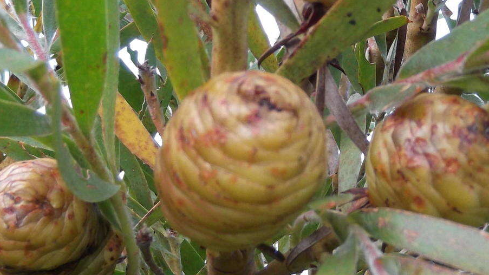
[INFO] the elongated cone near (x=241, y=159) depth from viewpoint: 221 mm
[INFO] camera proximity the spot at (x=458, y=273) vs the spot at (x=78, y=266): The spot at (x=458, y=273)
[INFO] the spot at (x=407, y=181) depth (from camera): 246 mm
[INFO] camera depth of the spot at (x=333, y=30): 249 mm
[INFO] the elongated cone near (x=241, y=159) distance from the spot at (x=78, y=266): 81 mm
